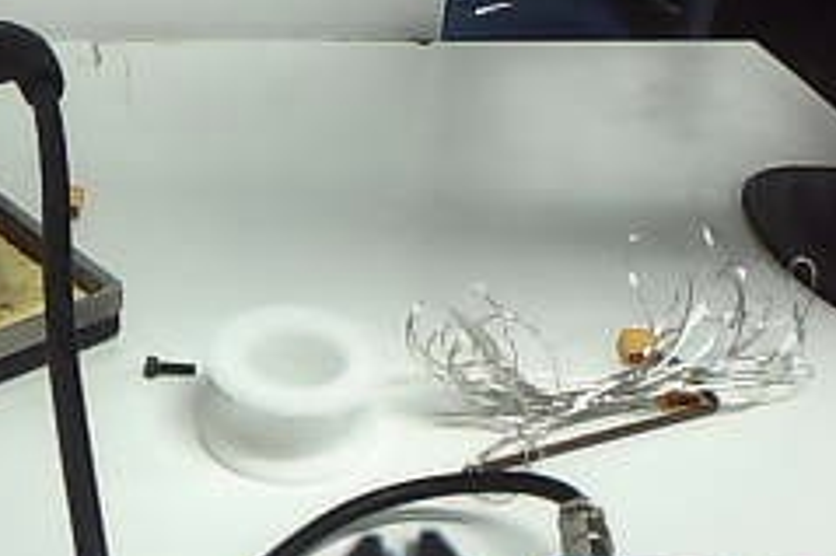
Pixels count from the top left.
| required jaw opening for the tape roll (centimetres) | 4.3 |
| the tape roll depth (from camera) (centimetres) | 39.1 |
